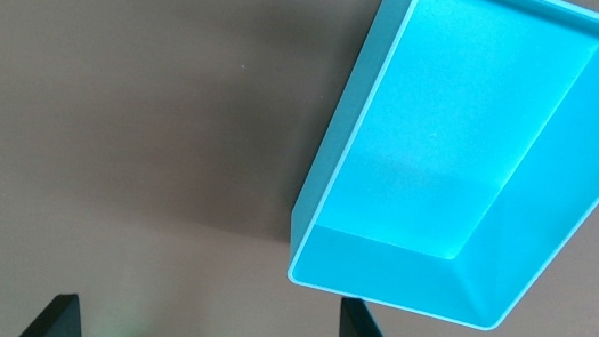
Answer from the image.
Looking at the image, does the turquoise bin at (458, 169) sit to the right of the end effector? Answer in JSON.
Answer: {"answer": true}
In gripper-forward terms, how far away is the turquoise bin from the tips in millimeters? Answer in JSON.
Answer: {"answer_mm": 332}
